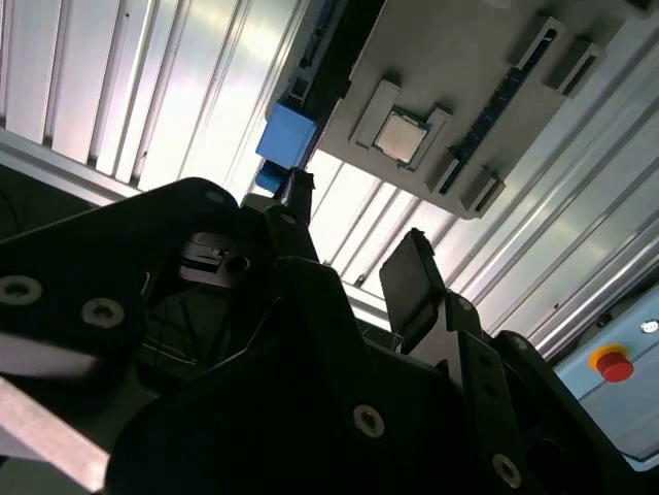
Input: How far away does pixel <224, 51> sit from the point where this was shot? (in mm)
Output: 319 mm, roughly.
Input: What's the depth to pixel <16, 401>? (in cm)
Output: Maybe 5.9 cm.
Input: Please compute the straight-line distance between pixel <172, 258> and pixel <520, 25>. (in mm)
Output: ~312 mm
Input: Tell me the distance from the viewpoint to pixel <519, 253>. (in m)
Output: Maybe 0.400 m.
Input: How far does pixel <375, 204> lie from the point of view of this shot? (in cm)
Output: 38.1 cm or so.
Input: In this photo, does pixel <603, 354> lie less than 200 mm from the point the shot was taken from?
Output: no
